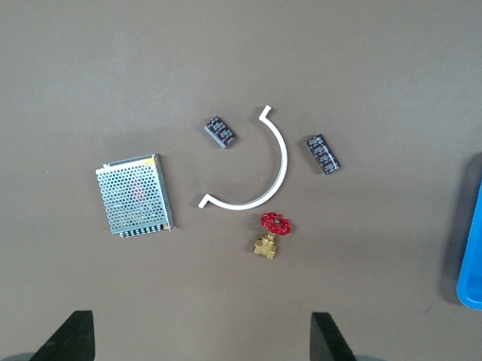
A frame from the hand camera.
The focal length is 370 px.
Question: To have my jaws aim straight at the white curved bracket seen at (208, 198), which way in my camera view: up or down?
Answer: Needs to go up.

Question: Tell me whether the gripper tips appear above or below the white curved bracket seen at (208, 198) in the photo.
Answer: In the photo, the gripper tips are below the white curved bracket seen at (208, 198).

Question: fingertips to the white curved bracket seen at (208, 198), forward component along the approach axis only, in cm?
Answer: Around 44.7 centimeters forward.

